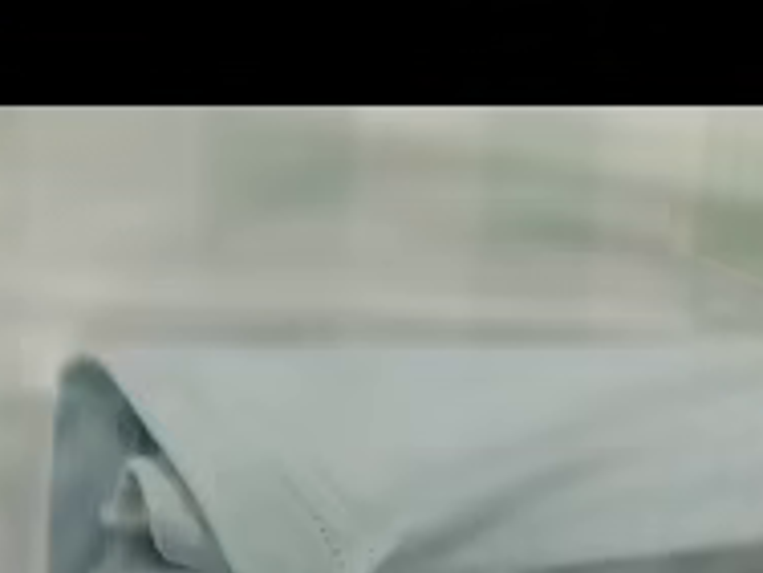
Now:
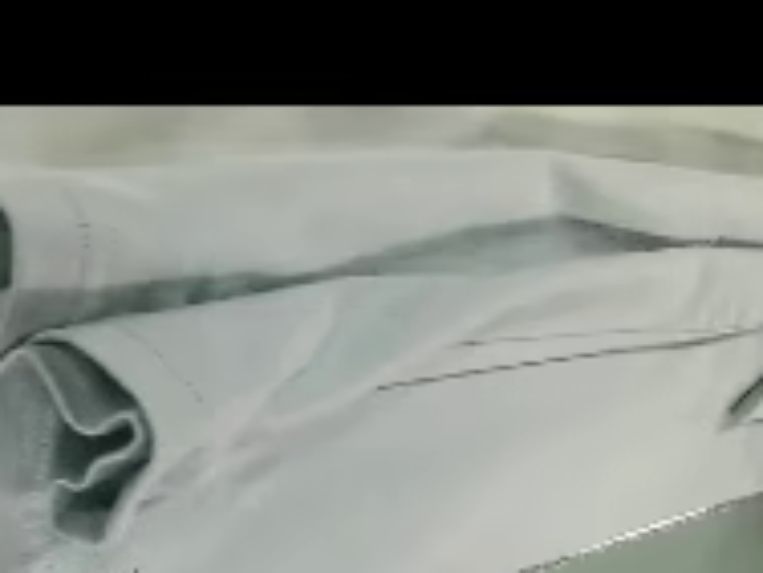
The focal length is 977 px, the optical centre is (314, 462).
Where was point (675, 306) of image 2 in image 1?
out of view
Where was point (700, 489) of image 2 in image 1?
out of view
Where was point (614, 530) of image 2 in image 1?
out of view
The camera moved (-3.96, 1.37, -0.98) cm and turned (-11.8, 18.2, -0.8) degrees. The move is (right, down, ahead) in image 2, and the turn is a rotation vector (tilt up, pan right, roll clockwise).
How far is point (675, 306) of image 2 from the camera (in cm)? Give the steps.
In image 1: out of view, so can't triangulate
Depth by eye: about 44.1 cm
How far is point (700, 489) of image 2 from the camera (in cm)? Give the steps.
In image 1: out of view, so can't triangulate
Depth by eye: about 52.4 cm
